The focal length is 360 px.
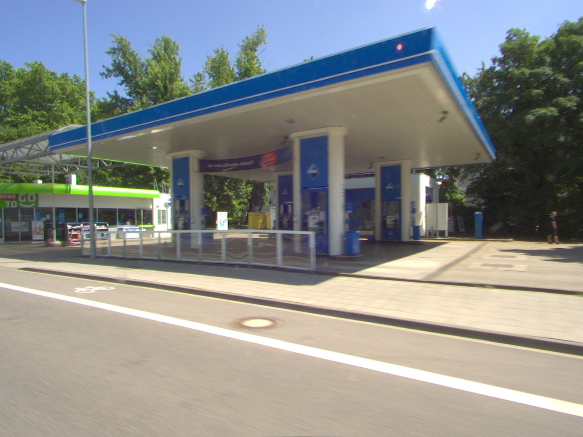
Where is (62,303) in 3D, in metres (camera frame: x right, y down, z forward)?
(-4.60, 1.64, 7.29)

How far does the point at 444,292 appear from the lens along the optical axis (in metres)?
7.07

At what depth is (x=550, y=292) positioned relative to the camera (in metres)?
6.54

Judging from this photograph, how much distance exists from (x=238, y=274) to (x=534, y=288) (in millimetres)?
7088

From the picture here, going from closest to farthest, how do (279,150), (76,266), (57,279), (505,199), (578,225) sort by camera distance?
1. (57,279)
2. (76,266)
3. (279,150)
4. (578,225)
5. (505,199)

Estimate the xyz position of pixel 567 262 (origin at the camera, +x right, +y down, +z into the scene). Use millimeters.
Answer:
(9789, 1502, 12366)

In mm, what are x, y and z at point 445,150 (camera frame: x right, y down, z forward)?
(7749, -3260, 17833)

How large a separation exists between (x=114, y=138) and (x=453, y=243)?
1896 centimetres

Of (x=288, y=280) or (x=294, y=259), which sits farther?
(x=294, y=259)

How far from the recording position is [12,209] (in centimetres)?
3027

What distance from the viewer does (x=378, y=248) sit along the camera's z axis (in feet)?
61.2

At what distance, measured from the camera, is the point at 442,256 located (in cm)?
1478

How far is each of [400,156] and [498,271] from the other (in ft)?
33.8

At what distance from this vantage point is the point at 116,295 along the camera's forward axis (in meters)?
8.00

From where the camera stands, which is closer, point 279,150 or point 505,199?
point 279,150

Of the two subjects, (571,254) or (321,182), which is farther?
(571,254)

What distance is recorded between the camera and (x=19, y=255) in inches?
692

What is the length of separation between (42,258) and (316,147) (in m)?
13.0

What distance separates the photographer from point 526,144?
957 inches

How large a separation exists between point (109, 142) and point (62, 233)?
572 inches

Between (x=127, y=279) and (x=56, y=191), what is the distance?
1918 centimetres

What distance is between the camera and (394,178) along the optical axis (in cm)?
2101

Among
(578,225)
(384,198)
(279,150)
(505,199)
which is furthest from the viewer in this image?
(505,199)
